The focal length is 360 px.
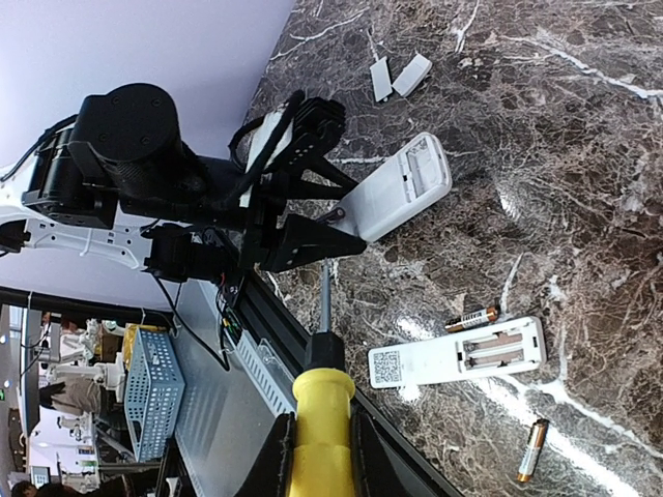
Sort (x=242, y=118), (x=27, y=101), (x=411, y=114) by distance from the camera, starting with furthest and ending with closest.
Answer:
1. (x=242, y=118)
2. (x=27, y=101)
3. (x=411, y=114)

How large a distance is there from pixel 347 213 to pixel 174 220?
146 millimetres

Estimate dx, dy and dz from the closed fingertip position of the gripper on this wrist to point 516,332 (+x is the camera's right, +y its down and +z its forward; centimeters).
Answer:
(13.1, 0.5, 11.8)

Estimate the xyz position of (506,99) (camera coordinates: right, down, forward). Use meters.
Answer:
(0.155, -0.125, 0.253)

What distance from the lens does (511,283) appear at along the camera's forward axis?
232mm

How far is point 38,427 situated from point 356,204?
389.7cm

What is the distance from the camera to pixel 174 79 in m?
0.621

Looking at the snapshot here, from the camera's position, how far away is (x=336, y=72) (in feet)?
1.493

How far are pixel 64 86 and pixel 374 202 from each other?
2.114 ft

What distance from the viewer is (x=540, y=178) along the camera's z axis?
0.736 feet

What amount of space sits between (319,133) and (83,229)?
39.5 centimetres

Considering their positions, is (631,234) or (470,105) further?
(470,105)

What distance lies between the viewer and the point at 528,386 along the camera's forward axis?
0.671 ft

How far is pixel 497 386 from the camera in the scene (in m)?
0.223

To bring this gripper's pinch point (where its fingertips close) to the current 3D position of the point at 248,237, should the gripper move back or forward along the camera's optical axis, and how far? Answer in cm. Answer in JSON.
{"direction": "forward", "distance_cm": 15.3}

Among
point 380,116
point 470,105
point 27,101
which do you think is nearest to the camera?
point 470,105

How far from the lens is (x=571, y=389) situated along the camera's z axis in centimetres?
18.0

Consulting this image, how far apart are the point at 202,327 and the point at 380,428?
455 mm

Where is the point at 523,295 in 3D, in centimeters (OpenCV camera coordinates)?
(14.3, 3.3, 22.3)

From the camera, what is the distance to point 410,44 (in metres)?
0.351

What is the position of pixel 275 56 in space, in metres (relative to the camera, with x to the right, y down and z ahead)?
(-0.094, -0.387, 0.637)

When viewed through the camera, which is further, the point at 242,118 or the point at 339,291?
the point at 242,118

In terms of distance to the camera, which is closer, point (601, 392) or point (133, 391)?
point (601, 392)

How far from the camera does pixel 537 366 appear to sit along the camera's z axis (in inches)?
7.37

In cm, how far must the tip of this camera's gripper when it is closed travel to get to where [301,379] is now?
1.6

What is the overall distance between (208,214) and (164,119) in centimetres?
9.0

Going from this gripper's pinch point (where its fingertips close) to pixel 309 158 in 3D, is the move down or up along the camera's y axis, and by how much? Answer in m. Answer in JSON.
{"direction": "up", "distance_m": 0.108}
